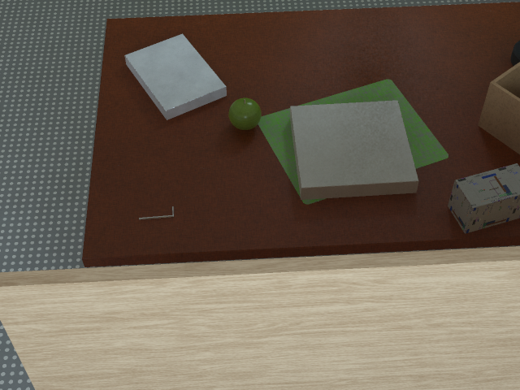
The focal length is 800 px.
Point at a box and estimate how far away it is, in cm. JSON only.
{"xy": [487, 198], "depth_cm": 143.5}
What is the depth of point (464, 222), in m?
1.470
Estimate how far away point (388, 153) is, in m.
1.561
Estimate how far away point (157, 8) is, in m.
2.959
